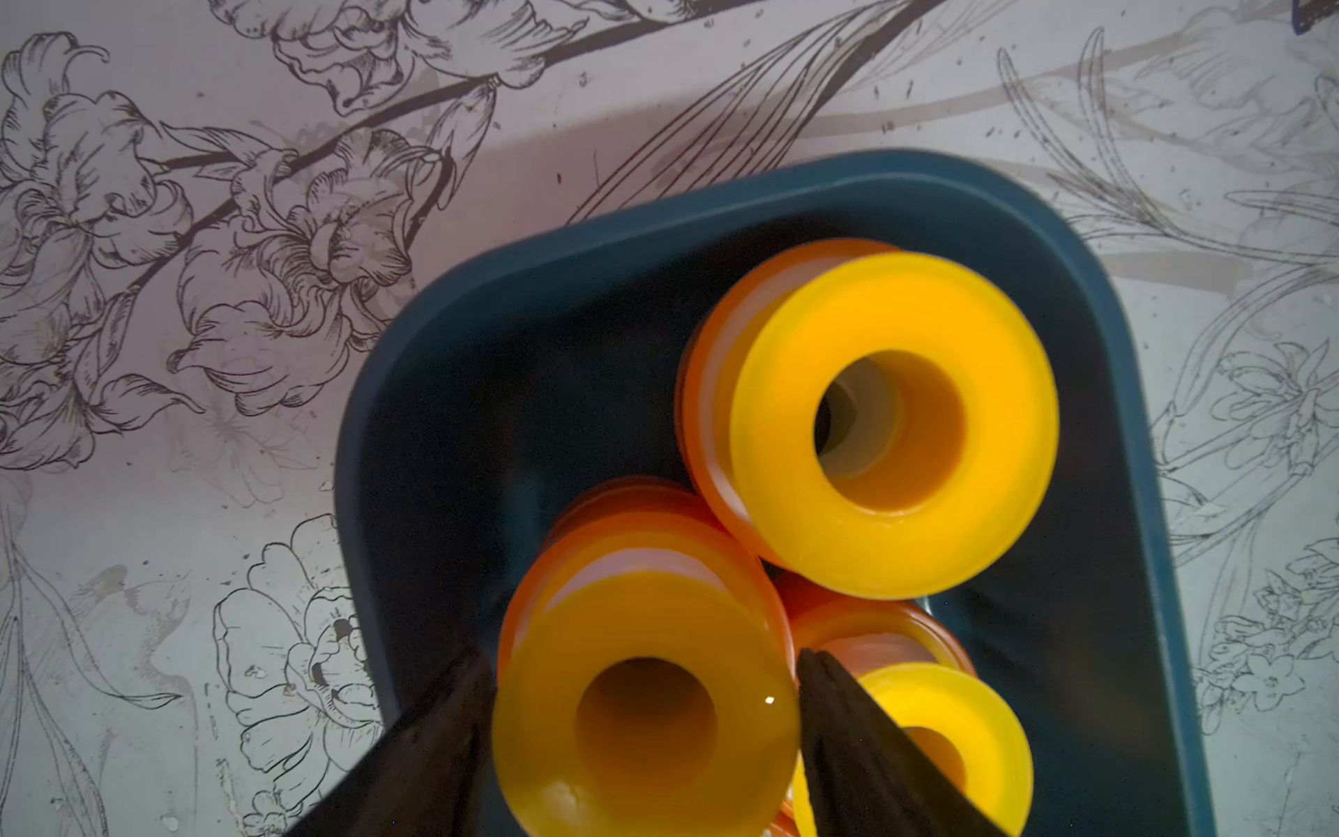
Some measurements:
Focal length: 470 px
Planning a pinch grasp on the spool at (890,515): how wide is it? Use centimetres.
Answer: 6.0
Let me know the depth of the spool at (890,515). Use centimetres.
Answer: 8.7
